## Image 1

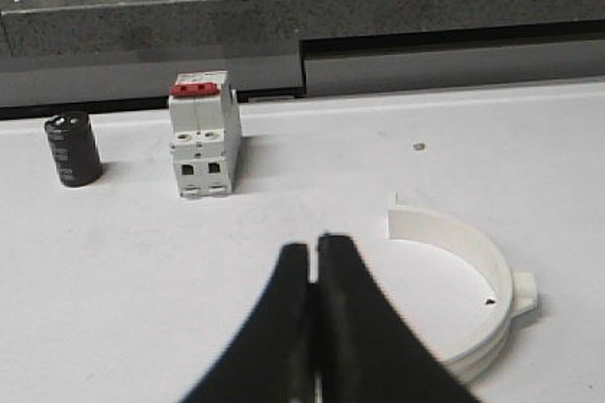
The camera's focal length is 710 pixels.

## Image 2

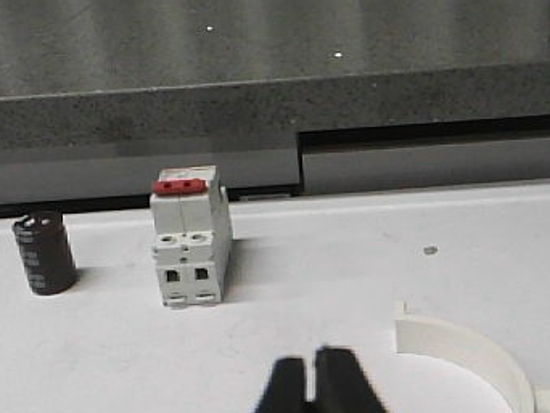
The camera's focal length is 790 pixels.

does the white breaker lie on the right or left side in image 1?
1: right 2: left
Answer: 2
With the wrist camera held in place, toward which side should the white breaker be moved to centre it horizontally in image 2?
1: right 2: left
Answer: 1
